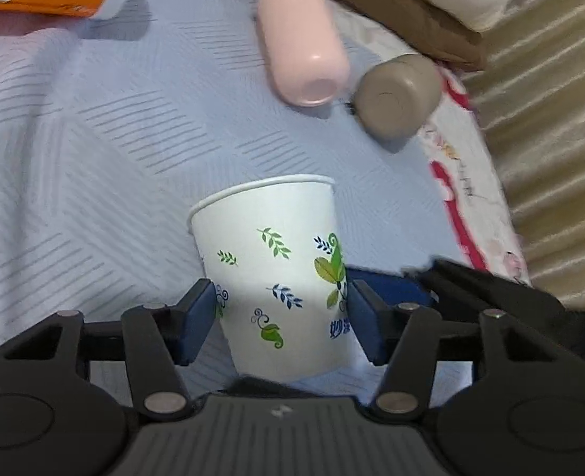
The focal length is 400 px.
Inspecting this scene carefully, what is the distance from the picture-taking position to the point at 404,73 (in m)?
0.33

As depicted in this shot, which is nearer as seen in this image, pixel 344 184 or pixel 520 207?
pixel 344 184

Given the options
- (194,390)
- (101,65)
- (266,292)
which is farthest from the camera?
(101,65)

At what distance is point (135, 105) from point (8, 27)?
0.09 meters

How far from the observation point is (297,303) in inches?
5.79

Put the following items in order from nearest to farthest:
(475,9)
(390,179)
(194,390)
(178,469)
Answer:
(178,469), (194,390), (390,179), (475,9)

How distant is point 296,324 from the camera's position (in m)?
0.15

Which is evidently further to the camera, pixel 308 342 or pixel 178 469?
pixel 308 342

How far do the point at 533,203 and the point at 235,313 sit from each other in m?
0.99

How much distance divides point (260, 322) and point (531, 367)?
3.99 inches

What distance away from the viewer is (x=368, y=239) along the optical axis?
0.31 m

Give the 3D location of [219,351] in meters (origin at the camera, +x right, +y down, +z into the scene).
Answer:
(-0.035, 0.057, 0.188)

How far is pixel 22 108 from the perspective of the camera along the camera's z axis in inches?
5.88

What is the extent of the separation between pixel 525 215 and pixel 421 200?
0.69 metres

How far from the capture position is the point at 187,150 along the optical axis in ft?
0.71

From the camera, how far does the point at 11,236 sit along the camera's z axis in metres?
0.13

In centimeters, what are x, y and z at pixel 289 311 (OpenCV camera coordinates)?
(-0.1, 2.8, 14.7)

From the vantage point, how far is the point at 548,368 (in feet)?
0.22

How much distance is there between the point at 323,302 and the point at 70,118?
0.15 metres

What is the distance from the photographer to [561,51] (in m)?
0.86

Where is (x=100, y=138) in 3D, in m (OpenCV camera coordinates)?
(-0.098, -0.049, 0.181)

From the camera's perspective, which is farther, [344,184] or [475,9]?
[475,9]

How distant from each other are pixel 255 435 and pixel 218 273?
0.10m
